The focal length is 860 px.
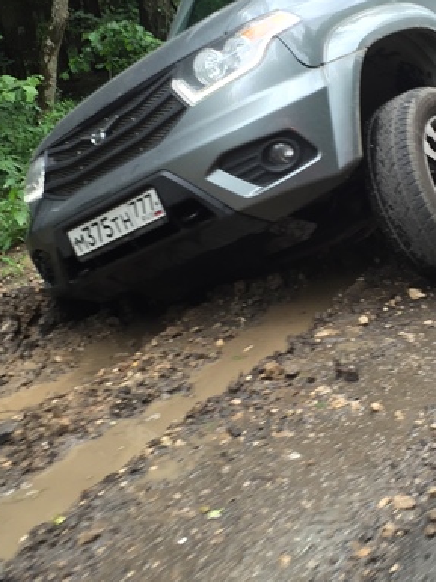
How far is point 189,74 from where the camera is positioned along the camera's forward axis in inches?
128

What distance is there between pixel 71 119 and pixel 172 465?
1.75m

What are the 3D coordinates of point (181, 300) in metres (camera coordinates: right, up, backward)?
(-0.17, -0.04, -4.14)

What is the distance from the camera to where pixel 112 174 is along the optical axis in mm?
3411

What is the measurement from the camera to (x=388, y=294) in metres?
3.58

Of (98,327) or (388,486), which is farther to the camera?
(98,327)

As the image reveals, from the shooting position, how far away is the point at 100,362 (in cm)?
373

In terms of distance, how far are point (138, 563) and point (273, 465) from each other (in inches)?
20.5

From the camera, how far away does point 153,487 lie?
101 inches

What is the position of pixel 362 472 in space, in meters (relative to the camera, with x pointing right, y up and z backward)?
(0.40, -0.50, -2.45)

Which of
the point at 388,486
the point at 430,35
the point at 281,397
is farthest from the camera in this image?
the point at 430,35

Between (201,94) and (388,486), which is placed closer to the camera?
(388,486)

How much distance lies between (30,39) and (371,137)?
42.9 feet

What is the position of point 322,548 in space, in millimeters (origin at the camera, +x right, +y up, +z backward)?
(254, -619, -2162)

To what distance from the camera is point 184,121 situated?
3.21 m

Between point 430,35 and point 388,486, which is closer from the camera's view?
point 388,486

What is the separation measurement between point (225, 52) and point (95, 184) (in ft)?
2.47

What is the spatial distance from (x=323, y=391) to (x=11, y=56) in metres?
13.5

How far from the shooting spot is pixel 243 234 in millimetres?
3264

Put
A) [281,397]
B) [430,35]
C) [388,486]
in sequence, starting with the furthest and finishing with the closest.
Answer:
[430,35] → [281,397] → [388,486]

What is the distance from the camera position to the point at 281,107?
3.07 m

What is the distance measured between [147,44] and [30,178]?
5675mm

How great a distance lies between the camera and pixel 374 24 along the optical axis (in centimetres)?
333
